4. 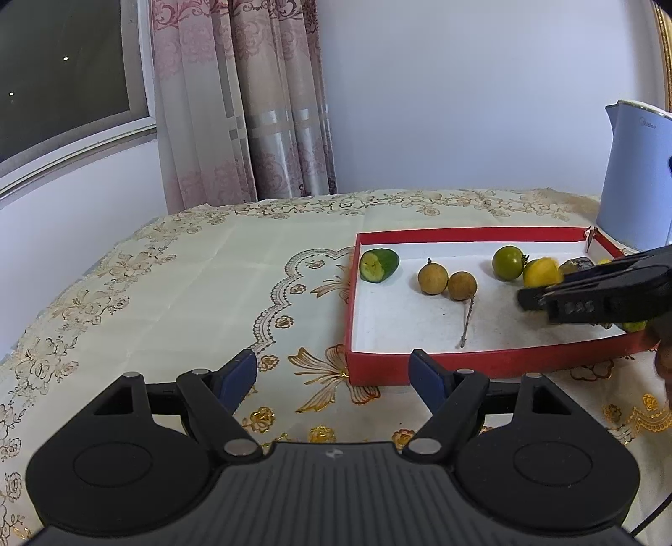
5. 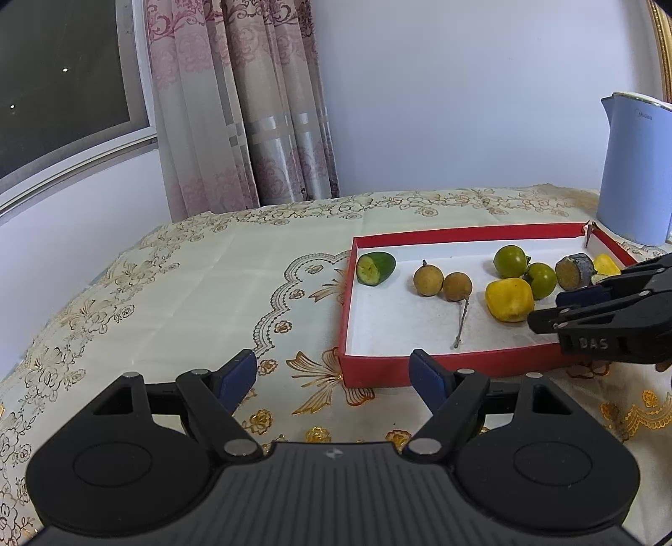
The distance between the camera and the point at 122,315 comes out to 35cm.
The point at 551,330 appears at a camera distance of 19cm.
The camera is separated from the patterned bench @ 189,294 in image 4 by 34cm.
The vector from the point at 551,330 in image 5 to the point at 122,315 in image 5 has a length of 47cm.
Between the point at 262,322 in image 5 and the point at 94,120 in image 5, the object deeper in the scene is the point at 94,120 in image 5.
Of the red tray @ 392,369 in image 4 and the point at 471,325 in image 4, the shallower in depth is the red tray @ 392,369 in image 4.
